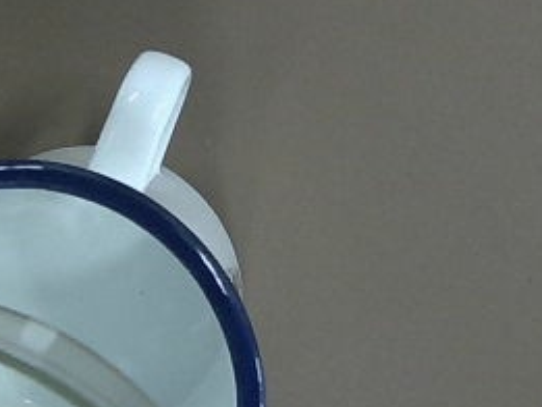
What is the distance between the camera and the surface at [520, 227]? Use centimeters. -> The depth is 31.4 cm.
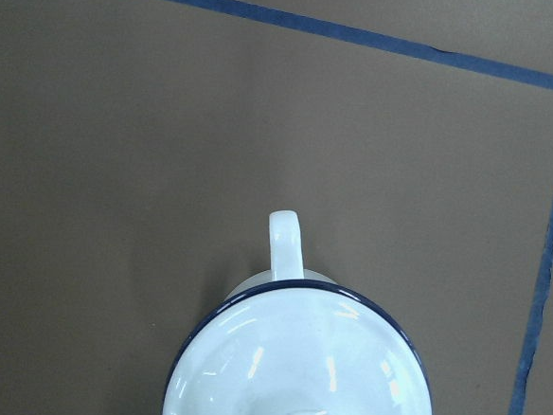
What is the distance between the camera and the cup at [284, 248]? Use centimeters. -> The depth is 20.2 cm.
